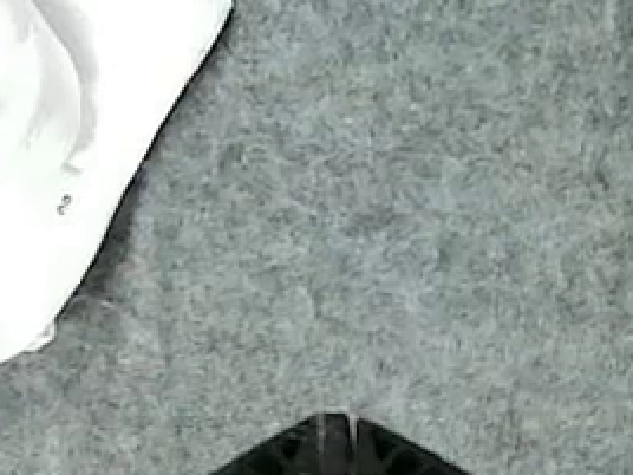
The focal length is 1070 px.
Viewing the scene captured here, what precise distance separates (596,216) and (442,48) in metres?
0.049

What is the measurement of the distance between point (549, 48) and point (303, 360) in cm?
8.6

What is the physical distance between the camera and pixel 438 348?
0.780ft

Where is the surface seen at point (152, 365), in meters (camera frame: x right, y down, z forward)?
(-0.037, 0.029, 0.244)

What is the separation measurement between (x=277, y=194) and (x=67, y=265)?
47 mm

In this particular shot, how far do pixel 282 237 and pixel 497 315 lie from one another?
0.165 feet

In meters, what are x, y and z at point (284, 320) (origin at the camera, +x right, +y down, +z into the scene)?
(-0.007, 0.018, 0.239)

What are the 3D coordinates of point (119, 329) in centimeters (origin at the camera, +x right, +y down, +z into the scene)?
(-4.4, 2.1, 24.3)

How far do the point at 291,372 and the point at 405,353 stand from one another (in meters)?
0.026

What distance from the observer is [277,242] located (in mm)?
235

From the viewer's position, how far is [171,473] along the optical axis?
0.250m

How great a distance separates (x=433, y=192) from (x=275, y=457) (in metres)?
0.115

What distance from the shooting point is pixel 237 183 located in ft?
0.764

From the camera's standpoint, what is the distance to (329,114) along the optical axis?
228 mm

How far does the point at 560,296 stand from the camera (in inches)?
9.16

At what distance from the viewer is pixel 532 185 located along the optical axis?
22.8cm

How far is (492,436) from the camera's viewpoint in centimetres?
24.1

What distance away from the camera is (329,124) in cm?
22.8
